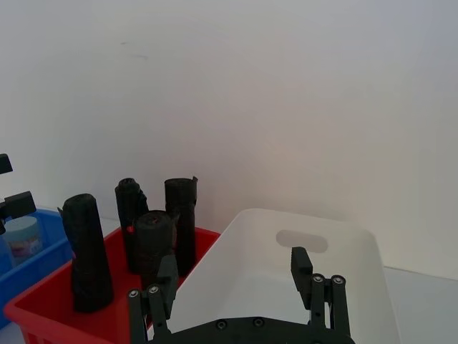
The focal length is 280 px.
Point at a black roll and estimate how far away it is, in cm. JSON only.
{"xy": [91, 277], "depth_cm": 37.0}
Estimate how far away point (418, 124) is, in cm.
41.1
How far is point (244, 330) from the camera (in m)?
0.11
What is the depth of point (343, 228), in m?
0.41
